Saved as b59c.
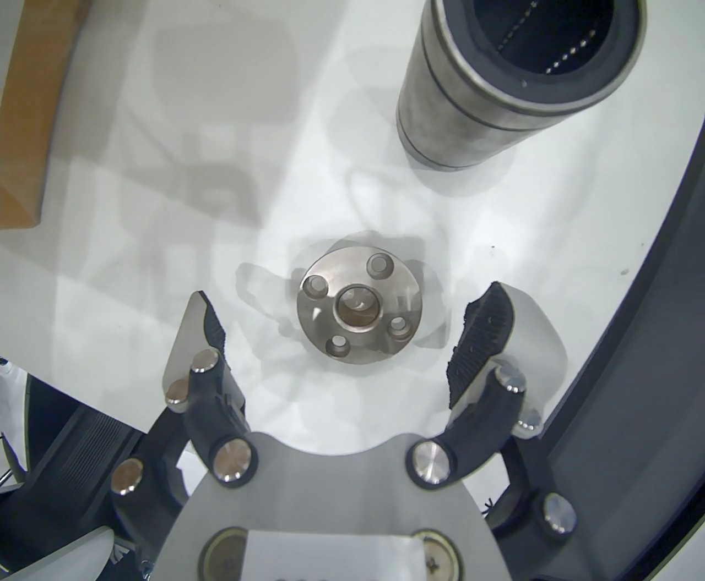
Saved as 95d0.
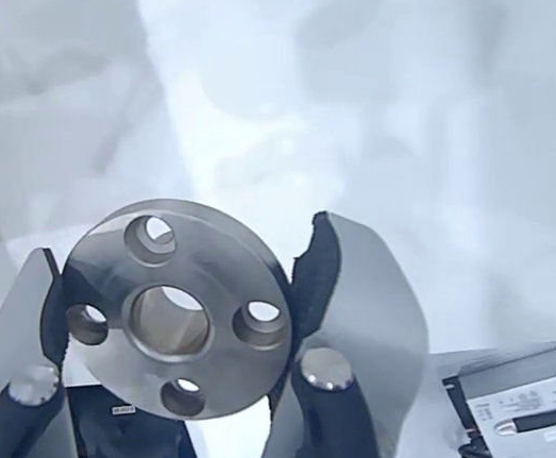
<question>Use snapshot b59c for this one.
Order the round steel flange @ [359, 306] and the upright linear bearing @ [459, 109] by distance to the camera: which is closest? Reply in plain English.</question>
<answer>Weighing the round steel flange @ [359, 306] against the upright linear bearing @ [459, 109] for camera distance, the nearer is the upright linear bearing.</answer>
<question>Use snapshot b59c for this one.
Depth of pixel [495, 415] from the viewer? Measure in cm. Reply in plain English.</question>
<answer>Pixel [495, 415] appears at a camera distance of 6.6 centimeters.</answer>
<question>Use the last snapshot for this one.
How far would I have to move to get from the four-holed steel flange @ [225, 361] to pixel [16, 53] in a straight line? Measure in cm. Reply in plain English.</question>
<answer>The Euclidean distance from the four-holed steel flange @ [225, 361] to pixel [16, 53] measures 20.0 centimeters.</answer>
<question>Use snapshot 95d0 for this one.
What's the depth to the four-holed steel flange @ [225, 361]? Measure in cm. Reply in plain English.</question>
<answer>The camera depth at the four-holed steel flange @ [225, 361] is 11.8 centimeters.</answer>
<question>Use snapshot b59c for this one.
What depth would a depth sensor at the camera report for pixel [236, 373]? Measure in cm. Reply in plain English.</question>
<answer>The camera sees pixel [236, 373] at a depth of 15.7 centimeters.</answer>
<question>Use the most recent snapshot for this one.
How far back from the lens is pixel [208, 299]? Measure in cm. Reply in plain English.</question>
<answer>The camera depth at pixel [208, 299] is 11.3 centimeters.</answer>
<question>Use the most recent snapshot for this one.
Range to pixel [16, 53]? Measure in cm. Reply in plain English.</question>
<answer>Measured from the camera, pixel [16, 53] is 23.1 centimeters away.</answer>
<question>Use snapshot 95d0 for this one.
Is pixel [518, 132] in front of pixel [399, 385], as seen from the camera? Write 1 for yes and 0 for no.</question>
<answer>0</answer>
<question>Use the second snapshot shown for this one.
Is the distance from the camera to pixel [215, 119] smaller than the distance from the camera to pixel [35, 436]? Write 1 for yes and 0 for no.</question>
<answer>0</answer>
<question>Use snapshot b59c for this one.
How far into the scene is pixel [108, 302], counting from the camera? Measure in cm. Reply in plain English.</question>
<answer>The estimated depth of pixel [108, 302] from the camera is 15.7 centimeters.</answer>
